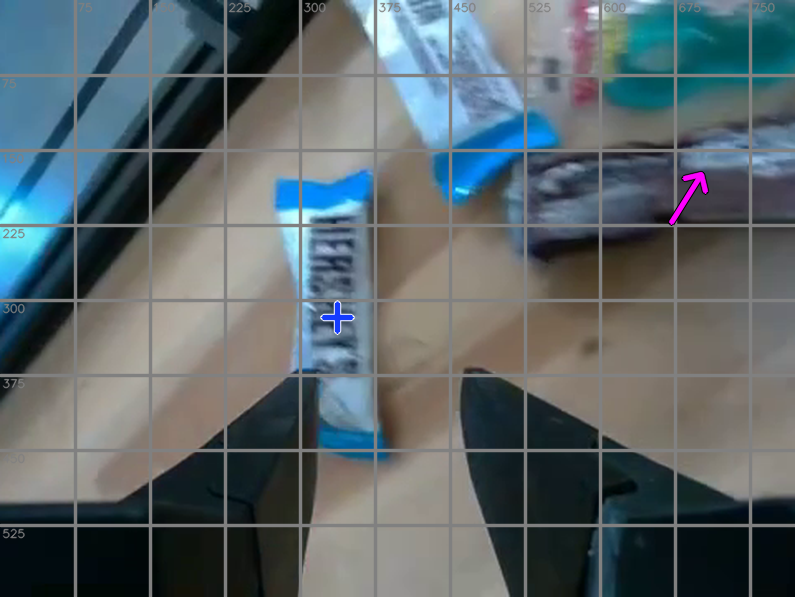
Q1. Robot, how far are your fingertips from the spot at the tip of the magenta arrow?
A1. approximately 87 mm

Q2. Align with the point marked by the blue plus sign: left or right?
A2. left

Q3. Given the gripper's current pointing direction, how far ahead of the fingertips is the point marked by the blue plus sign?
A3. approximately 63 mm

